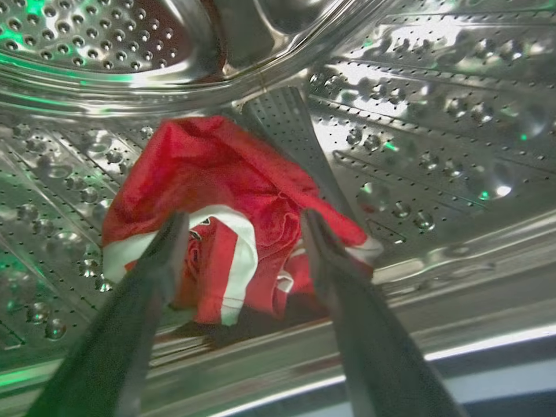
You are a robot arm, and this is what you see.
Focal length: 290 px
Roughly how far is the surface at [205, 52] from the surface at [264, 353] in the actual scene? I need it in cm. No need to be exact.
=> The direct distance between the surface at [205, 52] and the surface at [264, 353] works out to 29 cm.
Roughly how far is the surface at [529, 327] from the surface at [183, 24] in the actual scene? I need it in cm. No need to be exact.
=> The direct distance between the surface at [529, 327] and the surface at [183, 24] works out to 34 cm.
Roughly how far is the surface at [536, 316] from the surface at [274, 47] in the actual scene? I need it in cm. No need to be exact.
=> The direct distance between the surface at [536, 316] and the surface at [274, 47] works out to 31 cm.
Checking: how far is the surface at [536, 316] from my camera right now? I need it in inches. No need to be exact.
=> The range from the camera to the surface at [536, 316] is 5 in.
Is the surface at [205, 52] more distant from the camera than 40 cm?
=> No.
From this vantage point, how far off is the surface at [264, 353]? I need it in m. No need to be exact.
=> Relative to the camera, the surface at [264, 353] sits at a depth of 0.14 m.
